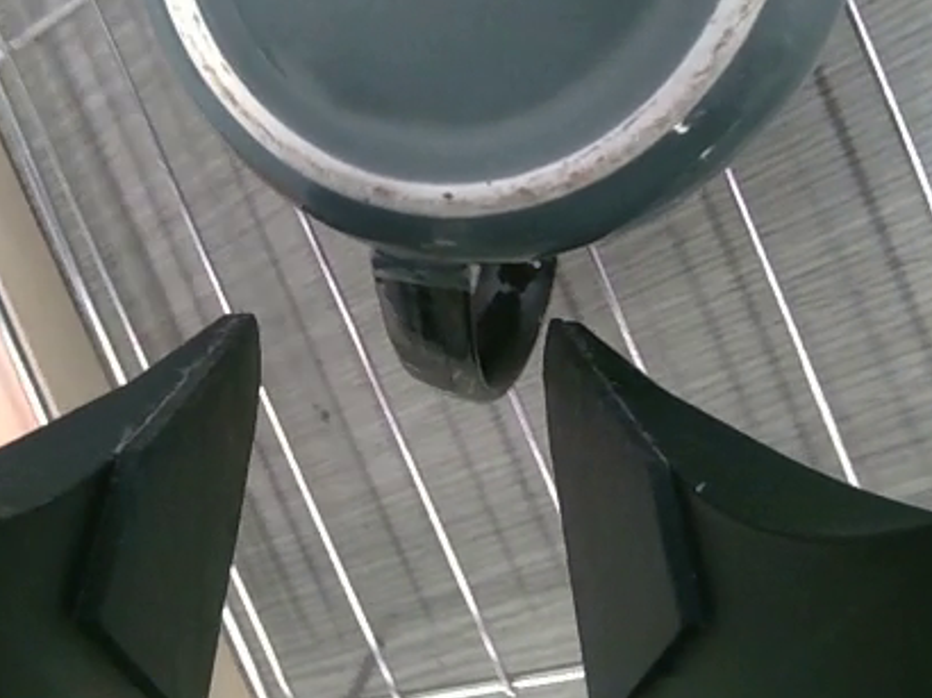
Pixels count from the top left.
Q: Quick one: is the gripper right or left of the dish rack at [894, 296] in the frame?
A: left
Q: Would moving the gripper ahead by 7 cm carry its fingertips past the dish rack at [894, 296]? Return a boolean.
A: true
